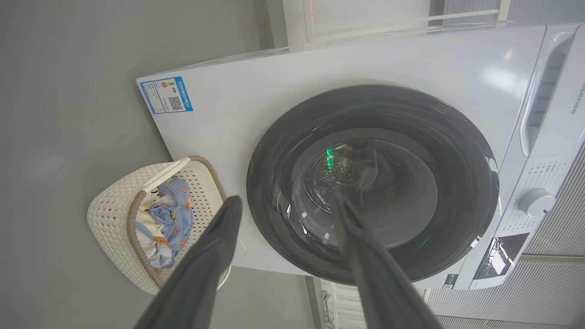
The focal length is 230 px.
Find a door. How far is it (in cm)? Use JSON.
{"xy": [274, 150], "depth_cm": 41.4}
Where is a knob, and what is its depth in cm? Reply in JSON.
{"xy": [535, 202], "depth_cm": 38.4}
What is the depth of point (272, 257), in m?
0.634
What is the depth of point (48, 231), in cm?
31.6
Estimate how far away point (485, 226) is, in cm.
40.2
